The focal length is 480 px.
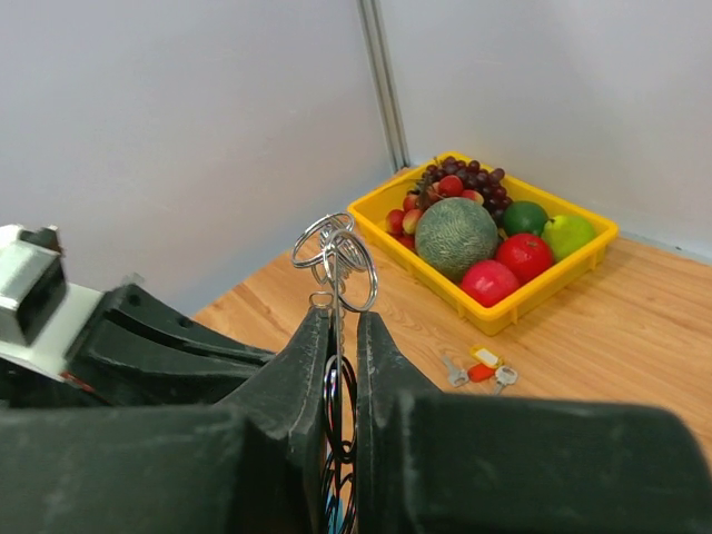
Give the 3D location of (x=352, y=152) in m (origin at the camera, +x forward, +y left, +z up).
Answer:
(0.999, 0.008, 0.239)

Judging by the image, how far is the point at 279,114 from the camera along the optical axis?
0.862 meters

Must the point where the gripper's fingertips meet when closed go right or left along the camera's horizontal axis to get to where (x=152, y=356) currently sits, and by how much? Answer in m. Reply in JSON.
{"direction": "left", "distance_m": 0.102}

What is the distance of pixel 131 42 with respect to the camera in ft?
2.207

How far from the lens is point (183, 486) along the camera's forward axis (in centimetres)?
3.3

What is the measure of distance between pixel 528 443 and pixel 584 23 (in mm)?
741

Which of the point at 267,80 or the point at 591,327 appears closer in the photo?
the point at 591,327

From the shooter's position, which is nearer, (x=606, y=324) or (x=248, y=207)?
(x=606, y=324)

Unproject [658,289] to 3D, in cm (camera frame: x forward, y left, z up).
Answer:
(64.9, -40.6, -3.1)

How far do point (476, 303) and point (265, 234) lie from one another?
0.472 m

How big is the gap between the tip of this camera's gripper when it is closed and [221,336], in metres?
0.159

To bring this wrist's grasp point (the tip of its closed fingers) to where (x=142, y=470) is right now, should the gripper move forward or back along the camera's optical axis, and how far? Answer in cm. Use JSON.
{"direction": "back", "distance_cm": 11.8}

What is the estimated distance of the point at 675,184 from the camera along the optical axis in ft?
2.149

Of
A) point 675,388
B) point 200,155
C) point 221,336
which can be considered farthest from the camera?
point 200,155

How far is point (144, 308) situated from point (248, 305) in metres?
0.552

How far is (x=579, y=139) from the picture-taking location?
728mm

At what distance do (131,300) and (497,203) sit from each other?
0.630m

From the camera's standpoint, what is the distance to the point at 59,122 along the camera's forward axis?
0.652 meters

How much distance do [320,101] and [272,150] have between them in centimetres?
13.6

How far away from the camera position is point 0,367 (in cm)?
26.5

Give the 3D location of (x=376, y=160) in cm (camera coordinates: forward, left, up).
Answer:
(104.8, -4.5, 23.3)

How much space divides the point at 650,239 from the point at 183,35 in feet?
2.529

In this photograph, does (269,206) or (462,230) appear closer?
(462,230)

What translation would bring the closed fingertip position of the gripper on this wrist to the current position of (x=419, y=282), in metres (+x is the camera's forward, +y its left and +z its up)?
(0.617, -0.112, -0.007)

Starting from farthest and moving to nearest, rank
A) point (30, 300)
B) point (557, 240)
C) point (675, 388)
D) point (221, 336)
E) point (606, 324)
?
point (557, 240) > point (606, 324) > point (675, 388) > point (221, 336) > point (30, 300)

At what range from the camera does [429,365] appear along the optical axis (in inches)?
25.33

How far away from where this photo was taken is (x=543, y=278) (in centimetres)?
62.7
